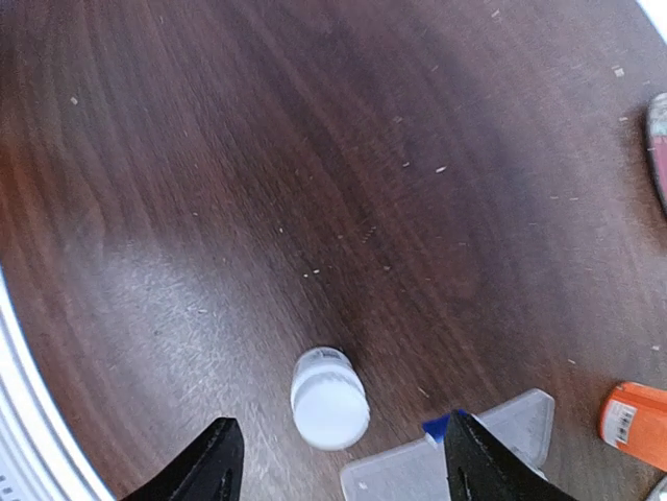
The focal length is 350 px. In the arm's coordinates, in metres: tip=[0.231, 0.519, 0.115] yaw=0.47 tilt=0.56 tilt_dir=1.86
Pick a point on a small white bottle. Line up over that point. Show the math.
Small white bottle: at (329, 404)
Where the gripper would land: (334, 404)
Gap right in the image ≈ -0.001 m
Gap up in the image ≈ 0.000 m
Image right, in the arm's axes = (cos(yaw), sin(yaw)) = (cos(0.47), sin(0.47)) = (0.892, 0.453)
Image up, in the arm's axes = (-sin(yaw), cos(yaw)) = (-0.453, 0.892)
Move = gap right × image right + gap up × image up = -0.001 × (0.892, 0.453) + 0.000 × (-0.453, 0.892) = (-0.001, 0.000) m
Goal = tip + move = (0.231, 0.519) + (-0.001, 0.000) = (0.230, 0.519) m
Length of the move = √((-0.001)² + 0.000²) = 0.001 m
Already lined up (within 0.02 m)? 0.001 < 0.02, so yes
